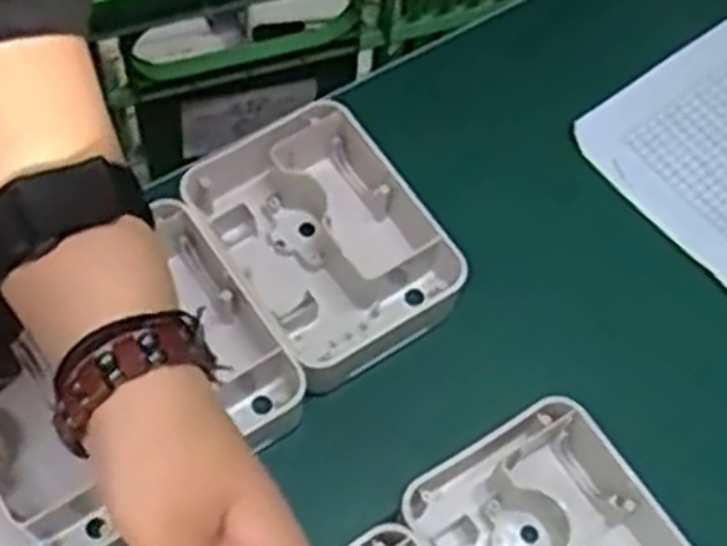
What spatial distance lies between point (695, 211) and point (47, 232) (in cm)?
36.3

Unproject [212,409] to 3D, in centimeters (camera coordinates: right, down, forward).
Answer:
(-4.8, 4.4, 31.6)

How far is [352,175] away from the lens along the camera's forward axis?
0.55 meters

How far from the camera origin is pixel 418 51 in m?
0.62

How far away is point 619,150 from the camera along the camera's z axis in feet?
1.87

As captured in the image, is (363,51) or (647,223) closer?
(647,223)

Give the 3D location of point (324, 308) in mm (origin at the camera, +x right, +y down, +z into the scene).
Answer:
(-21, 19, 518)

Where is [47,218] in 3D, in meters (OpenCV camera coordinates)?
(-0.101, -0.017, 0.322)

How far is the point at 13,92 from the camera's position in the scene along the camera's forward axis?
336 millimetres

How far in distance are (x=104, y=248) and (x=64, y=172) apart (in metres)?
0.03

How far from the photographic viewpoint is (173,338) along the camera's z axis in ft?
1.02

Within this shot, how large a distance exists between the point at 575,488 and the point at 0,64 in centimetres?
31.5

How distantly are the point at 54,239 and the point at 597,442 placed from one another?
25.8cm

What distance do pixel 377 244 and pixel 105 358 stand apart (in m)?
0.27

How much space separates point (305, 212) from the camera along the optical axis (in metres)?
0.53

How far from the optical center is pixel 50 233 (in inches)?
12.69

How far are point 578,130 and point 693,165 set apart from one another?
2.55 inches

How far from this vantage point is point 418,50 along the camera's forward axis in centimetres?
62.3

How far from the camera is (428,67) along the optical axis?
613 millimetres
